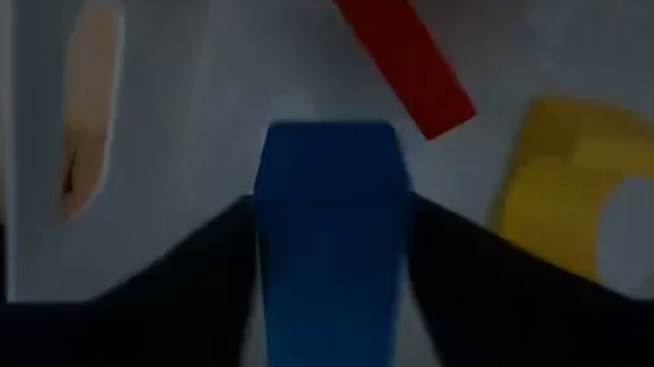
For a straight-on approach to the yellow arch block, shift the end effector 8.1 cm right and 1.0 cm up.
For the fingertips to be even with the yellow arch block, the arm must advance 2.2 cm.
